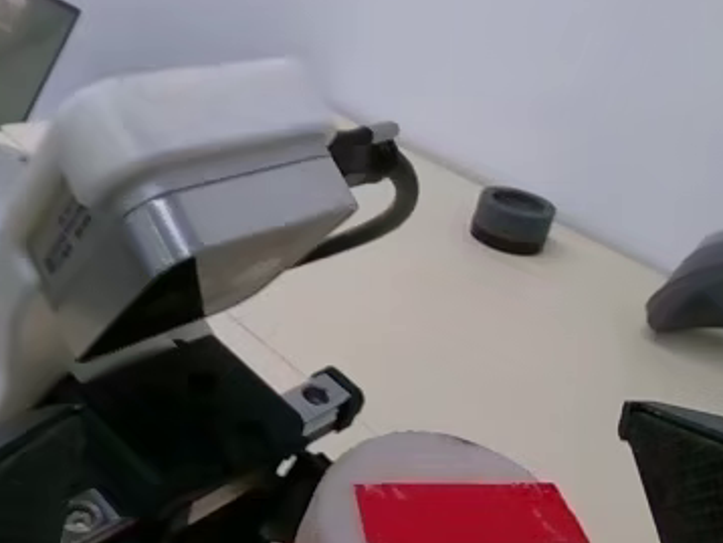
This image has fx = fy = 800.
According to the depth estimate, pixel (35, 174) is 4 inches from the camera.
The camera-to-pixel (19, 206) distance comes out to 4 inches.
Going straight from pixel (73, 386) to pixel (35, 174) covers 2 inches.
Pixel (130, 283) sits 4 inches from the camera.
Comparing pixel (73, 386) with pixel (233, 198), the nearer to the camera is pixel (233, 198).
